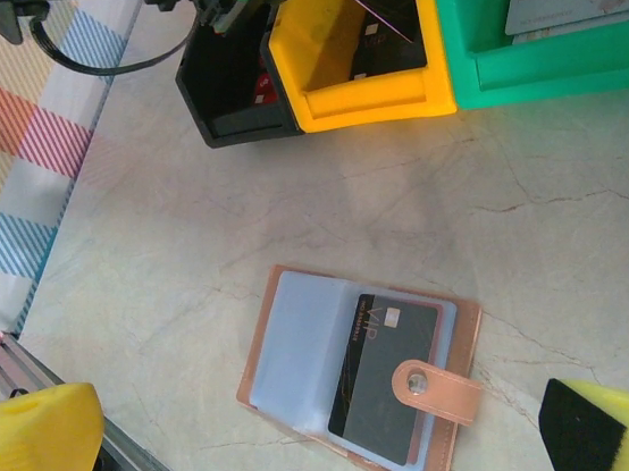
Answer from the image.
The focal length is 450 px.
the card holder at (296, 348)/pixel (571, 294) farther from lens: the card holder at (296, 348)
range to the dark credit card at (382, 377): 26 cm
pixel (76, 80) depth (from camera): 73 cm
